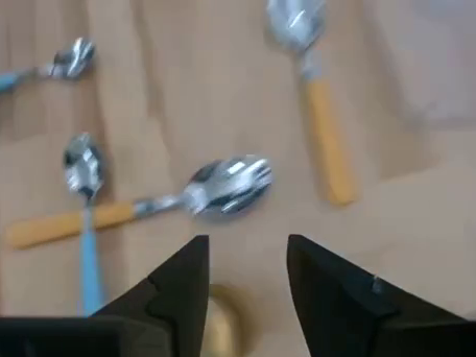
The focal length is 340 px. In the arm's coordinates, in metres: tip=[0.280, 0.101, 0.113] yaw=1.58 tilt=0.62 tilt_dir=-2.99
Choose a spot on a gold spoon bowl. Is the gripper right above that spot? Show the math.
Gold spoon bowl: at (224, 324)
Spot straight below the gripper: (251, 261)
Gap right in the image ≈ -0.017 m
Gap up in the image ≈ -0.039 m
Image right, in the arm's axes = (cos(yaw), sin(yaw)) = (cos(1.58), sin(1.58)) = (-0.009, 1.000)
Image up, in the arm's axes = (-sin(yaw), cos(yaw)) = (-1.000, -0.009)
Move = gap right * image right + gap up * image up = -0.017 * (-0.009, 1.000) + (-0.039) * (-1.000, -0.009) = (0.039, -0.017) m
Goal = tip + move = (0.280, 0.101) + (0.039, -0.017) = (0.319, 0.084) m
Distance to move = sqrt(0.039^2 + (-0.017)^2) = 0.043 m
Lined up (within 0.02 m)? 0.043 >= 0.02, so no
